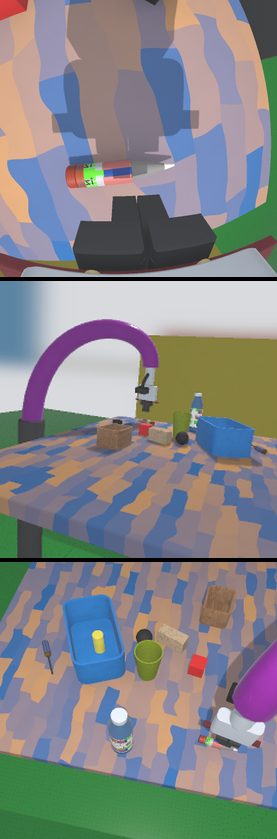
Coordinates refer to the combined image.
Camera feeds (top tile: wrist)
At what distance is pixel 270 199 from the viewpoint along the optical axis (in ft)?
4.280

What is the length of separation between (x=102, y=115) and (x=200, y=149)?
90 millimetres

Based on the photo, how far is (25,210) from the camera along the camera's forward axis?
0.135m

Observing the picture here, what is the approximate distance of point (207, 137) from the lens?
14.4 centimetres

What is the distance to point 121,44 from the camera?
12.1 cm

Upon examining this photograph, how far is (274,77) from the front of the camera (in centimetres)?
107.9

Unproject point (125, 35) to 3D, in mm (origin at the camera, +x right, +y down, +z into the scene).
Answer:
(-9, -84, 120)

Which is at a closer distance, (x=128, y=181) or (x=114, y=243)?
(x=114, y=243)

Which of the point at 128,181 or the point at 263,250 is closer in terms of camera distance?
the point at 263,250

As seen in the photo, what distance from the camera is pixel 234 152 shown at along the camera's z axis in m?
0.151

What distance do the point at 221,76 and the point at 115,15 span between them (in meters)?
0.108

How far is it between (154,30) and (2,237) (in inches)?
11.27

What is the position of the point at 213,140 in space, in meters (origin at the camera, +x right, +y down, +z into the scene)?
(0.069, 0.002, 0.146)

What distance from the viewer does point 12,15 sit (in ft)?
0.327

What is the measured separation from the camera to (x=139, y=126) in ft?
0.442

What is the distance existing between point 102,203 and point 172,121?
9.5cm
